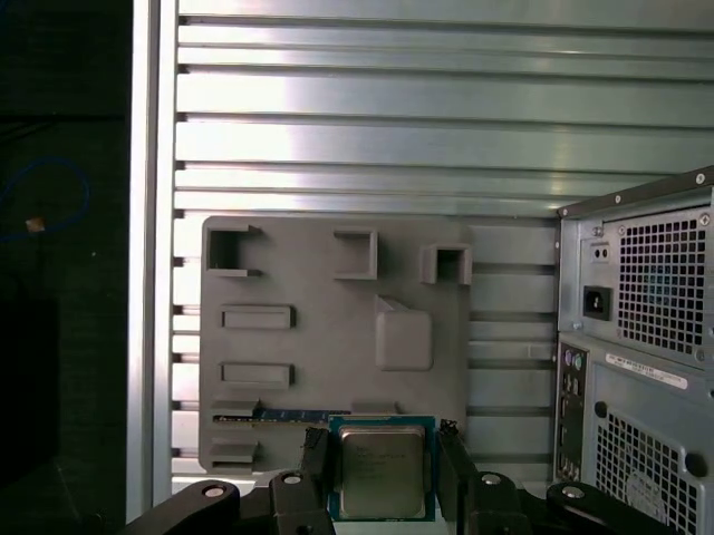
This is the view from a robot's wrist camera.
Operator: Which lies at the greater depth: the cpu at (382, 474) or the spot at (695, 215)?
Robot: The spot at (695, 215).
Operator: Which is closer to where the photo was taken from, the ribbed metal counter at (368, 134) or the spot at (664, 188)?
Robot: The spot at (664, 188).
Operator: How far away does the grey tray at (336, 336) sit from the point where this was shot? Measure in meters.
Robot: 0.358 meters.
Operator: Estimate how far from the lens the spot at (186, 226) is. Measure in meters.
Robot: 0.364 meters.
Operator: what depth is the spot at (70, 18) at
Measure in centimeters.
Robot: 119.2 centimeters.
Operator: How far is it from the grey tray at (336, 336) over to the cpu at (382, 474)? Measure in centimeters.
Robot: 21.1 centimeters.
